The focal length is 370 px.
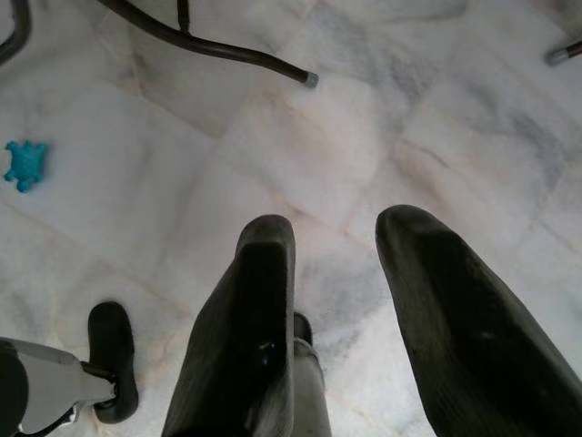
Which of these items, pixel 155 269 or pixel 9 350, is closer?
pixel 9 350

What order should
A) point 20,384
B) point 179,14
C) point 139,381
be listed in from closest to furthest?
point 20,384
point 179,14
point 139,381

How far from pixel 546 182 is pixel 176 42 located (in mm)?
655

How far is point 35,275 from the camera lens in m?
0.633

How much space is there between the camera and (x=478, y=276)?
6.6cm

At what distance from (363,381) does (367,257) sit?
8.21 inches

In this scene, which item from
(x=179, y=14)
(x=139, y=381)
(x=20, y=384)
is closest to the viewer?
(x=20, y=384)

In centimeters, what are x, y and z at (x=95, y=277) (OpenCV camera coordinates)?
(-34.4, 10.9, 63.1)

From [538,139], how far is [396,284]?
719 millimetres

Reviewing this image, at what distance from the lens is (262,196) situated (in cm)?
64.2

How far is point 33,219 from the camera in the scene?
0.641 m

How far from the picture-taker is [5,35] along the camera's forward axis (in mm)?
683

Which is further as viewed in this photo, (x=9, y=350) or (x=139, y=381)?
(x=139, y=381)

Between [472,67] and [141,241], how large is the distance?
0.671 meters

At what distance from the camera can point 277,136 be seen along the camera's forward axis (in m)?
0.653

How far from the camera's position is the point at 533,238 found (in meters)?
0.640

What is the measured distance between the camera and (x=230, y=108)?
0.658 meters

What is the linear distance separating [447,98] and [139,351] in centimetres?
69.9

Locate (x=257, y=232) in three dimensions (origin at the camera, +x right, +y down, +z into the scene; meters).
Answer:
(-0.009, 0.005, 0.092)

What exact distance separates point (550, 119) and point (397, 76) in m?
0.285

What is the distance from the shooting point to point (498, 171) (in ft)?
2.131

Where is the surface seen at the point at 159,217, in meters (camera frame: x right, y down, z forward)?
(-0.234, 0.005, 0.639)

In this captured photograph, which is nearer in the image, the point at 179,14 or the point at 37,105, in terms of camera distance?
the point at 179,14
